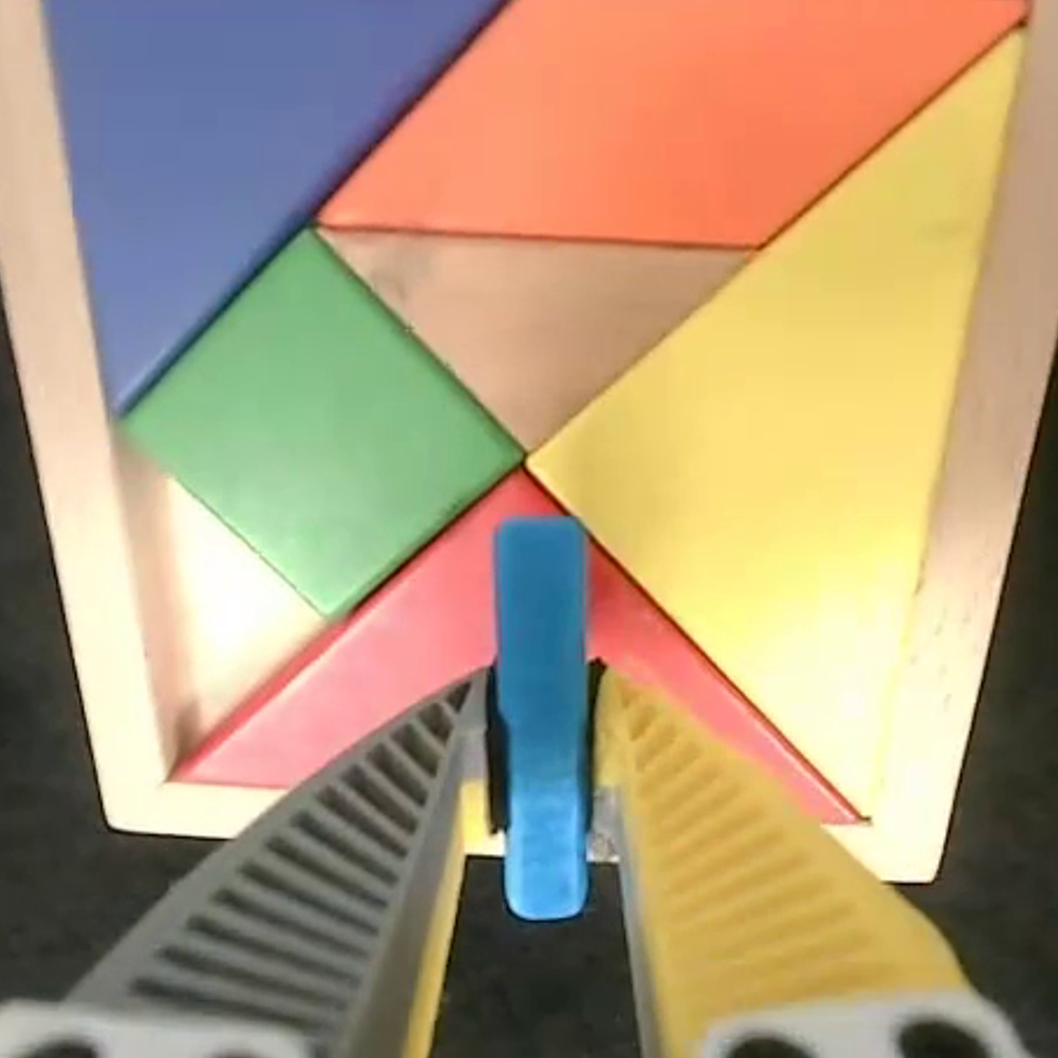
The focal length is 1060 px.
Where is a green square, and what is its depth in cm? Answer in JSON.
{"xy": [316, 428], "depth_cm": 13.4}
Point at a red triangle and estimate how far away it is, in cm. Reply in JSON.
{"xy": [374, 673], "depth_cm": 14.8}
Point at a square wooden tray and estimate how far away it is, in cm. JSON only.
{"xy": [970, 529], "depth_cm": 13.3}
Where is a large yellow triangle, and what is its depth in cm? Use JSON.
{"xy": [783, 486], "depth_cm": 13.3}
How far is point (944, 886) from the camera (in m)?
0.158
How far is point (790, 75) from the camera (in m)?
0.113
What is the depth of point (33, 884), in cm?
17.1
